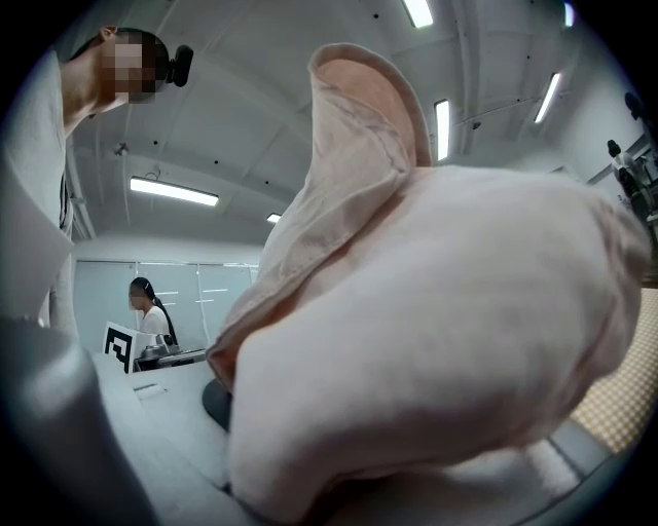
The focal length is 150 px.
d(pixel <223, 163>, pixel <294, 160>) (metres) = 1.24
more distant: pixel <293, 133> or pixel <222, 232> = pixel <222, 232>
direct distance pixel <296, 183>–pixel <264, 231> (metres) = 1.54
